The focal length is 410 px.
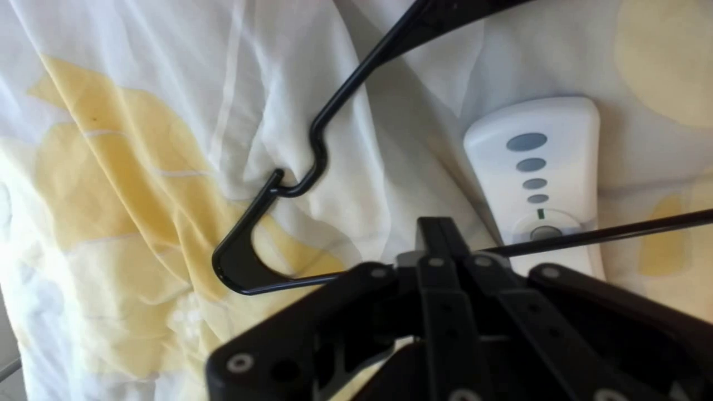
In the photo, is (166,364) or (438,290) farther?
(166,364)

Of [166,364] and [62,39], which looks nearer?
[62,39]

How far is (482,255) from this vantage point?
0.130 m

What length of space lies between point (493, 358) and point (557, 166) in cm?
13.1

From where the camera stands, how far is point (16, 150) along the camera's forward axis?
306mm

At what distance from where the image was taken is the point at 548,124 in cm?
18.5

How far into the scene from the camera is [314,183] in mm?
233

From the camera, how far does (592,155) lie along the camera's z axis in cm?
18.7

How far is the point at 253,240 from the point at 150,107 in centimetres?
10.1

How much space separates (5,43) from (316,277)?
0.250m

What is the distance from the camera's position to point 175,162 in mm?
250

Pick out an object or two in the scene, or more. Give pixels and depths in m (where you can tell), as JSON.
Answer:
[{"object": "remote", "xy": [552, 167], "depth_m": 0.192}, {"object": "black hanger", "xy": [585, 239]}]

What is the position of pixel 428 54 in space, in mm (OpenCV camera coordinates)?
(35, -75, 206)

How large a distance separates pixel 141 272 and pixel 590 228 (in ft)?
1.071

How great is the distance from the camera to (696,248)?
0.664ft

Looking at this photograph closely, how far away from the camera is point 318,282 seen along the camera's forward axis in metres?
0.262

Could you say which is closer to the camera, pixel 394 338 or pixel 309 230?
pixel 394 338

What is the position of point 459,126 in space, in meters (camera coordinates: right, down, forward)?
(0.054, -0.041, 0.222)
